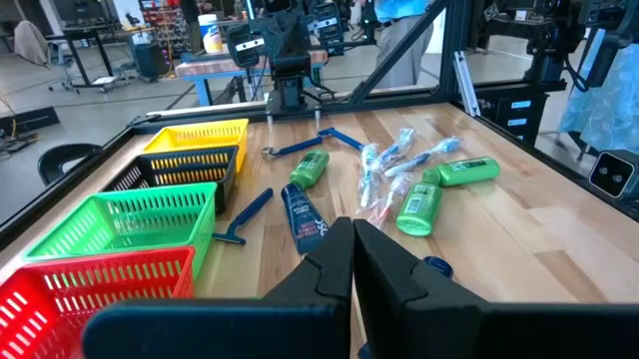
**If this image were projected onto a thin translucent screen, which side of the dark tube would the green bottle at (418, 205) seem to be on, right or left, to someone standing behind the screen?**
Left.

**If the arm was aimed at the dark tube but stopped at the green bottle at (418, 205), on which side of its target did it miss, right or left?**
Right.

